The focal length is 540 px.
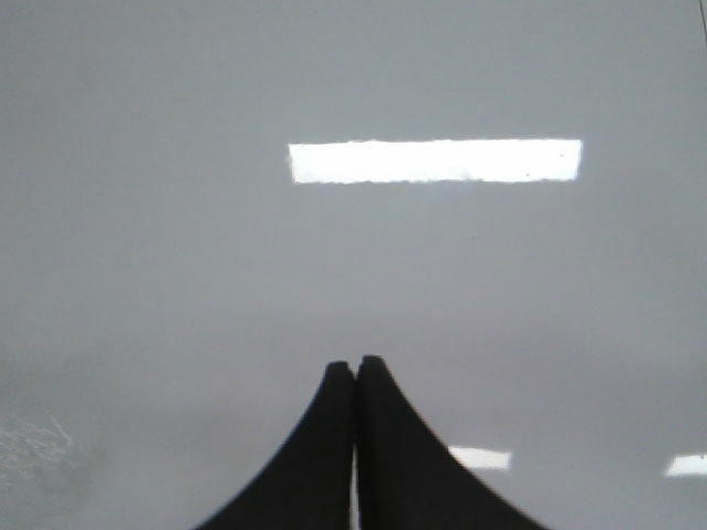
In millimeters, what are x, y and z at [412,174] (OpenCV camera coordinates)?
(41, -63, 376)

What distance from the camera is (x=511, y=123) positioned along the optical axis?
1.240 ft

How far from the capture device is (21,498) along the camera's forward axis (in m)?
0.347

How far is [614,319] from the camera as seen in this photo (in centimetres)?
35.2

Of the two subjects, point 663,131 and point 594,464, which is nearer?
point 594,464

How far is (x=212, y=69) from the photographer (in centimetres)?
39.6

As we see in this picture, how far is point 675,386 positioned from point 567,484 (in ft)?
0.300

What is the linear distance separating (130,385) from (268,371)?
91mm

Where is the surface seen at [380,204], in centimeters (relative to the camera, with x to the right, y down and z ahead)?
(1.8, -4.2, 37.4)

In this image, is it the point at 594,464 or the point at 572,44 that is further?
the point at 572,44

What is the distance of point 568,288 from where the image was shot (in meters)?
0.357

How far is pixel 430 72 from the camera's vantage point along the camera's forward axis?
0.386 metres

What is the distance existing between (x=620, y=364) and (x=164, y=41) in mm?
388

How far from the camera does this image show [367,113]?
0.385 meters

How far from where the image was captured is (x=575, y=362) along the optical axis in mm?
348

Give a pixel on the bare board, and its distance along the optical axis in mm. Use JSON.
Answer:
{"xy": [165, 276], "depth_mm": 371}

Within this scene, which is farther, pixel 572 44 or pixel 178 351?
pixel 572 44

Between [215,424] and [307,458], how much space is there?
0.294 m
